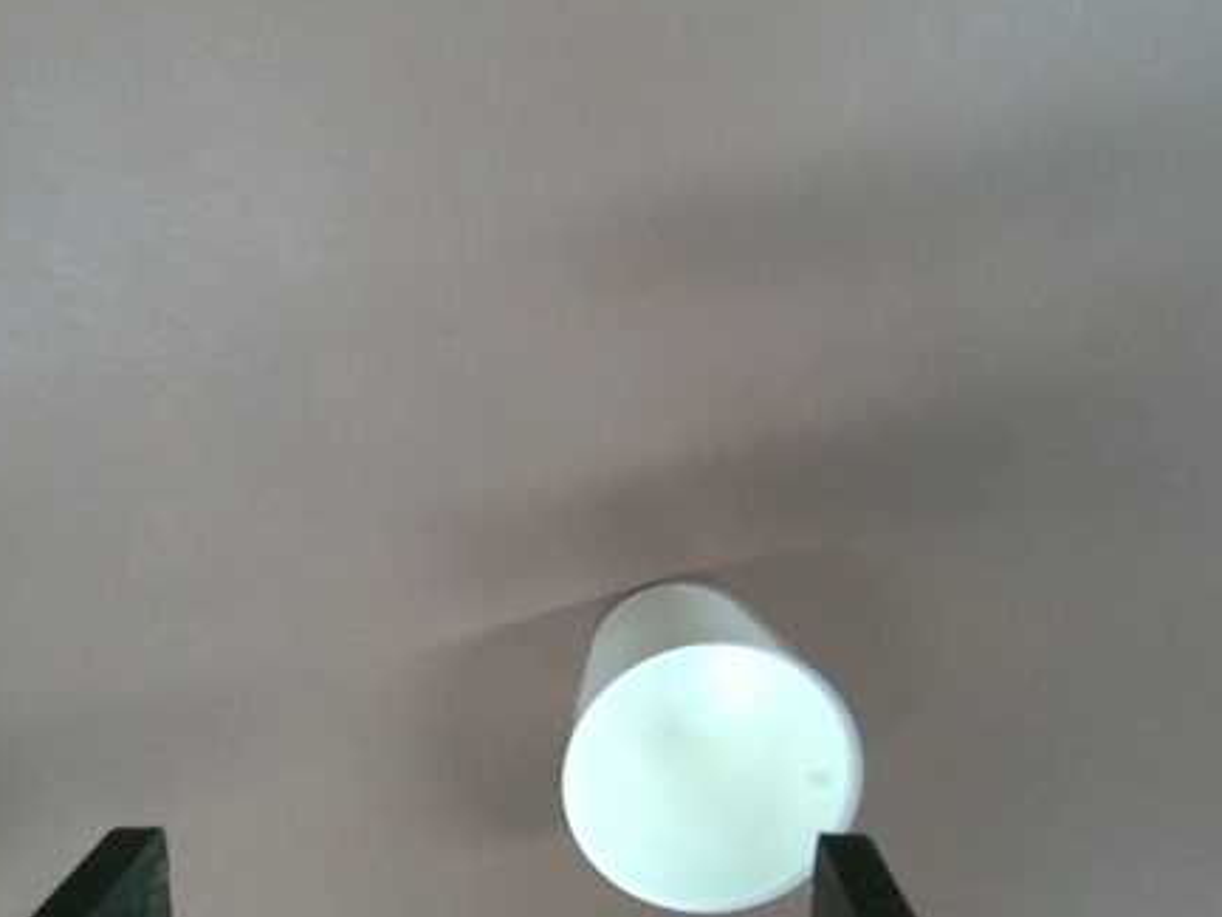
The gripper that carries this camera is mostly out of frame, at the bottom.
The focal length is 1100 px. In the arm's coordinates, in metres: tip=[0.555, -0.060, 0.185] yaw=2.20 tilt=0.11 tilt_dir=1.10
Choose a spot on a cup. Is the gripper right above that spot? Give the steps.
Cup: at (715, 754)
Where the gripper would land: (498, 562)
Gap right in the image ≈ 0.056 m
Gap up in the image ≈ -0.033 m
Image right, in the arm's axes = (cos(yaw), sin(yaw)) = (cos(2.20), sin(2.20)) = (-0.589, 0.808)
Image up, in the arm's axes = (-sin(yaw), cos(yaw)) = (-0.808, -0.589)
Move = gap right * image right + gap up * image up = 0.056 * (-0.589, 0.808) + (-0.033) * (-0.808, -0.589) = (-0.006, 0.065) m
Target = tip + move = (0.555, -0.060) + (-0.006, 0.065) = (0.549, 0.005) m
Length of the move = sqrt((-0.006)^2 + 0.065^2) = 0.065 m
Lined up (within 0.02 m)? 0.065 >= 0.02, so no
